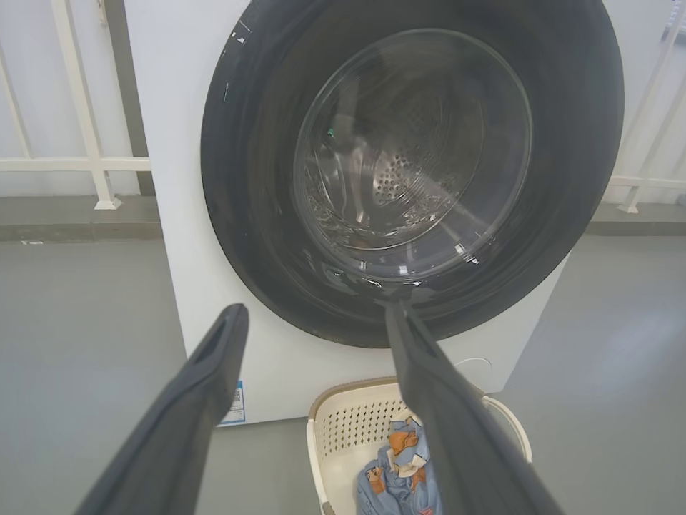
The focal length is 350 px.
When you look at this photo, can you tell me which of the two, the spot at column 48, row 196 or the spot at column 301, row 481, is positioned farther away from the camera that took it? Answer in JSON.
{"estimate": "spot at column 48, row 196"}
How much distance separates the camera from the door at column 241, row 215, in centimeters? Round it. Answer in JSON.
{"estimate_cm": 37}
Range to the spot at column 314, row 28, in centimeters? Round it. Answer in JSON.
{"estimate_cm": 30}
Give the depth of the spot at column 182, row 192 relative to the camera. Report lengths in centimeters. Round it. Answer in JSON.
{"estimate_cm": 37}
